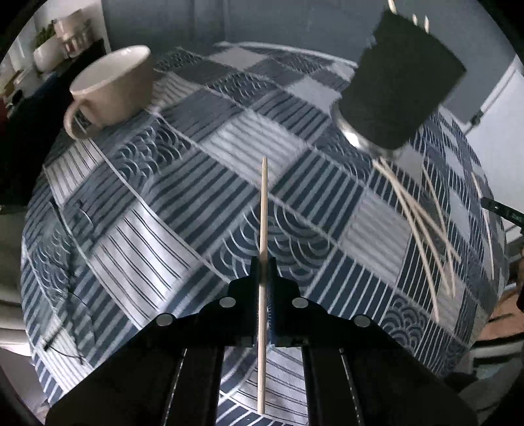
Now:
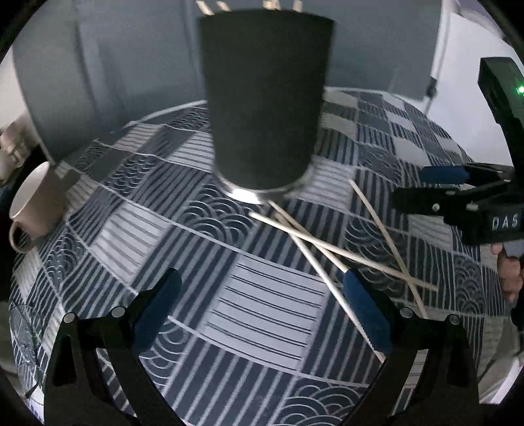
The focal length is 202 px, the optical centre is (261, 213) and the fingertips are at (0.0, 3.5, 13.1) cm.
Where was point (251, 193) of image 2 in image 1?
[366, 144]
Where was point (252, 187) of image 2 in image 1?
[370, 139]
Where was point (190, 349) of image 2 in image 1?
[331, 260]
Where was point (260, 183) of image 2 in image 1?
[379, 140]
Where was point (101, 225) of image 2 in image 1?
[217, 125]
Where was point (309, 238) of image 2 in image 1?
[406, 192]
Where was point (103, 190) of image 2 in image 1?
[209, 94]
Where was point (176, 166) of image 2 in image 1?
[297, 98]
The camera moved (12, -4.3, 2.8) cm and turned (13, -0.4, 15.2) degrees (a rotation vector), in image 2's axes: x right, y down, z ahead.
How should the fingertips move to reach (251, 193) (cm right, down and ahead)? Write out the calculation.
Match in image 1: (366, 144)
Lens distortion: too large to triangulate
Depth ≈ 19.3 cm
Right of the camera = (x − centre x) × depth / focal length = (251 − 261) × 19.3 / 202 = -1.0 cm
Down from the camera = (y − centre y) × depth / focal length = (193 − 213) × 19.3 / 202 = -1.9 cm
From the fingertips = (right, down, depth) − fingertips = (-1.0, -1.9, 19.3) − (0.0, 3.5, 13.1) = (-1.0, -5.4, 6.2) cm
Between the fingers? no
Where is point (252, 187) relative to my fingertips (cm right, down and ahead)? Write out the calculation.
Match in image 1: (370, 139)
Lens distortion: too large to triangulate
Depth ≈ 19.0 cm
Right of the camera = (x − centre x) × depth / focal length = (252 − 261) × 19.0 / 202 = -0.8 cm
Down from the camera = (y − centre y) × depth / focal length = (187 − 213) × 19.0 / 202 = -2.4 cm
From the fingertips = (right, down, depth) − fingertips = (-0.8, -2.4, 19.0) − (0.0, 3.5, 13.1) = (-0.8, -5.9, 5.9) cm
Between the fingers? no
